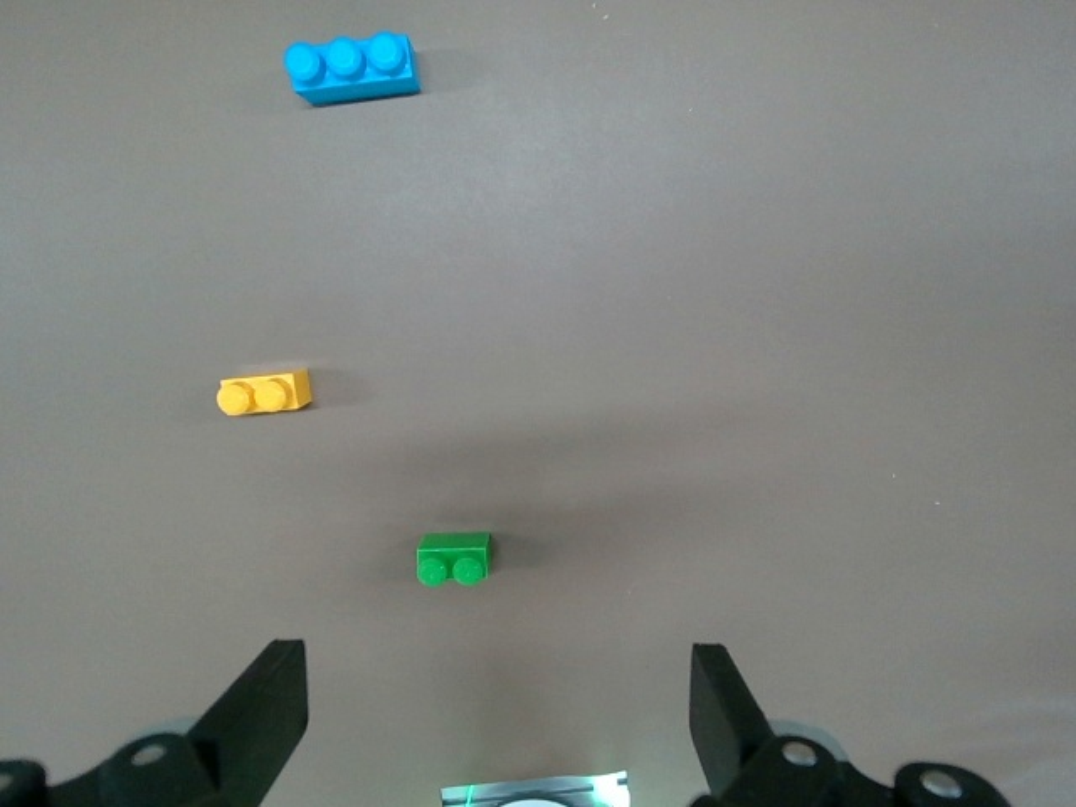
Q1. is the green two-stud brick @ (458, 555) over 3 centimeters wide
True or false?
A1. True

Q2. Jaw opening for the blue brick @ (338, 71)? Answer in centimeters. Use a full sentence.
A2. In reality, the blue brick @ (338, 71) is 4.6 centimeters wide.

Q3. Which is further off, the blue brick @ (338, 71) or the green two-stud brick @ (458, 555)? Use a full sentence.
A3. In terms of distance to the camera, between the blue brick @ (338, 71) and the green two-stud brick @ (458, 555) the larger belongs to the green two-stud brick.

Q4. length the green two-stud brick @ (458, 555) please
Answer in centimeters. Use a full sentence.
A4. Physically, the green two-stud brick @ (458, 555) is about 6.2 centimeters in length.

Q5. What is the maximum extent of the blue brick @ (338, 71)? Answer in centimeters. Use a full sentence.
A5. The estimated length of the blue brick @ (338, 71) is 9.7 centimeters.

